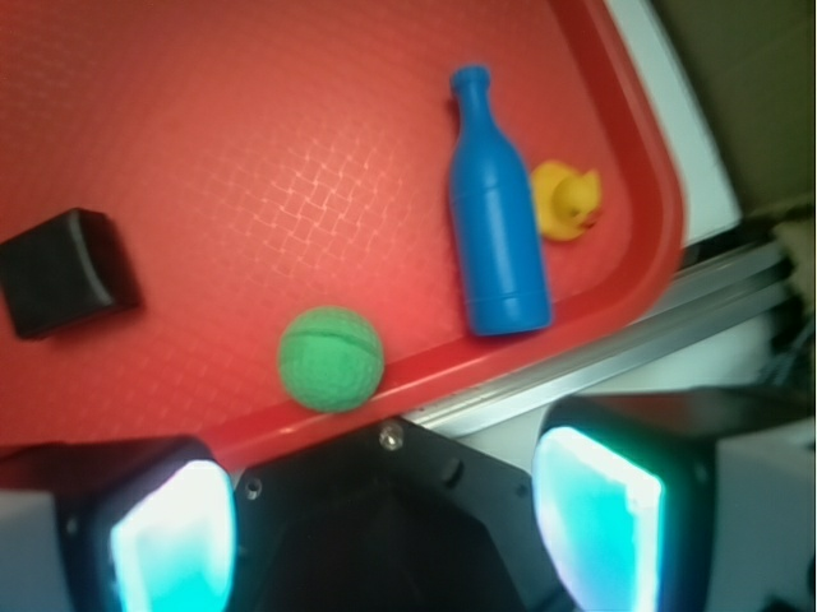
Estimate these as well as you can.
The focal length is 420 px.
In image coordinates, must the green ball move up or down to reach the red plastic tray at x=262, y=145?
A. down
B. up
B
Seen from the wrist camera, is moving the red plastic tray at x=262, y=145 toward the small black squarish block at x=67, y=274 a move to the right or to the left?
A. right
B. left
B
If the red plastic tray at x=262, y=145 stays put, which way does the blue bottle go to reach it, right or left?
A. left
B. right
A
Relative to where the green ball is in the frame, is the blue bottle up or down?
A. up
B. down
A
